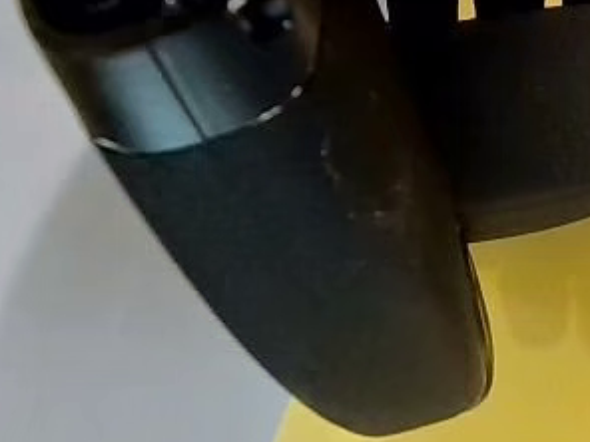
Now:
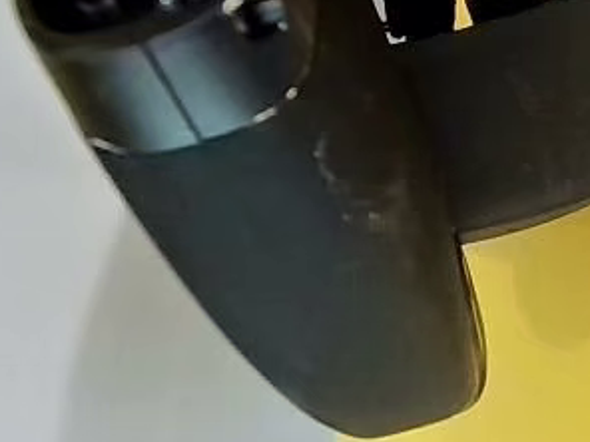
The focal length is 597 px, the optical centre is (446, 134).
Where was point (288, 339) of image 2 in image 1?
on the gripper
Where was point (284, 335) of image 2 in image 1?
on the gripper
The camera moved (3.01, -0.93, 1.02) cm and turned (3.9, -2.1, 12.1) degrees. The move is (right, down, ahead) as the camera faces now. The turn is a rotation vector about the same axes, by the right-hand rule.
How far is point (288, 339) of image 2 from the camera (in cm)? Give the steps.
Same point in image 1: it moves with the camera, so can't triangulate
Depth ≈ 6.8 cm
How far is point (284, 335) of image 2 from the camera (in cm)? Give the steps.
Same point in image 1: it moves with the camera, so can't triangulate
Depth ≈ 6.8 cm
